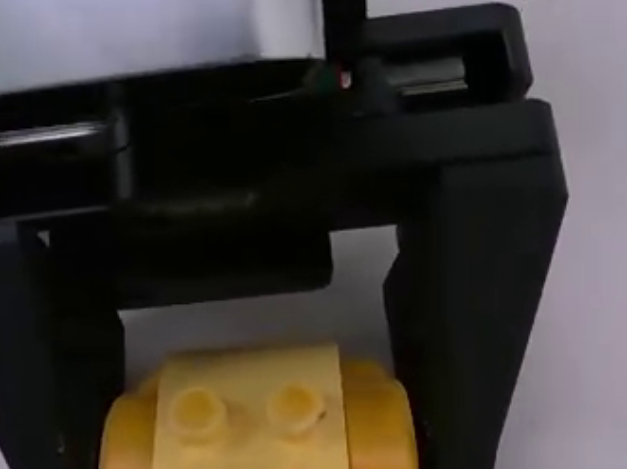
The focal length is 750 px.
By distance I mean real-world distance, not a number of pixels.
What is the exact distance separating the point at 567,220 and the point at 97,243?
0.12 meters

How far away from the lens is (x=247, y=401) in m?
0.12

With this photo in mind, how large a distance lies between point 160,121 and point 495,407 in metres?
0.07

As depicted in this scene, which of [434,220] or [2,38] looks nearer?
[2,38]

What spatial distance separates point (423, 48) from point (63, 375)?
80 millimetres

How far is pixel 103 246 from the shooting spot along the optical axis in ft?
0.47

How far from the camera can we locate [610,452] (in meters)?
0.16

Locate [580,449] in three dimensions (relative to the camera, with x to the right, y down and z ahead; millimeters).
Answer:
(55, 45, 157)

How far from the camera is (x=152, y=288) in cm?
15.5

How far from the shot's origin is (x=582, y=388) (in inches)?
6.57

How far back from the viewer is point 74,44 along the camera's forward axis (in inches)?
2.39

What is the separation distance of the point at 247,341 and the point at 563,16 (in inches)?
6.45

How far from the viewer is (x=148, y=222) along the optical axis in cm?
12.5

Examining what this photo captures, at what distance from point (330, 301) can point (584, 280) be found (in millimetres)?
61

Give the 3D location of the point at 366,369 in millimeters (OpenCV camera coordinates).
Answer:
(9, 24, 134)

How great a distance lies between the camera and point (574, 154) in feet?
0.72

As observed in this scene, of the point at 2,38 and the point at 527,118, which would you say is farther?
the point at 527,118

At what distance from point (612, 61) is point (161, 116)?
17.9 cm

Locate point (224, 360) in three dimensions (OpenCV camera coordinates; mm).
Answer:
(-16, 22, 129)

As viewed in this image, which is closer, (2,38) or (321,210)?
(2,38)

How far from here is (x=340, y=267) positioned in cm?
19.4
